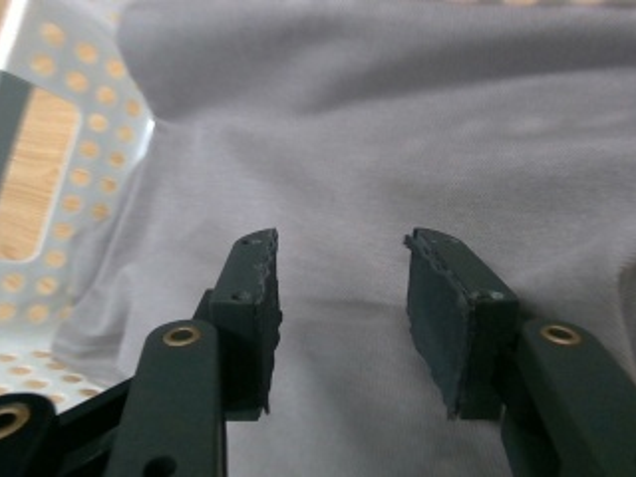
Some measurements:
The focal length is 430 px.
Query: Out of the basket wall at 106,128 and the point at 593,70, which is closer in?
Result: The point at 593,70 is closer to the camera.
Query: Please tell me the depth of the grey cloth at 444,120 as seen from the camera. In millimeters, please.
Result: Roughly 155 millimeters.
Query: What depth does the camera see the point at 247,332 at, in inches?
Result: The point at 247,332 sits about 3.0 inches away.
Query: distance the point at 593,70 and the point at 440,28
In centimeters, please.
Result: Close to 5.5 centimeters.
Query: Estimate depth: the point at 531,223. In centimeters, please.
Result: I'd estimate 13.5 centimeters.
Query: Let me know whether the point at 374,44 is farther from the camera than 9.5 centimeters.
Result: yes
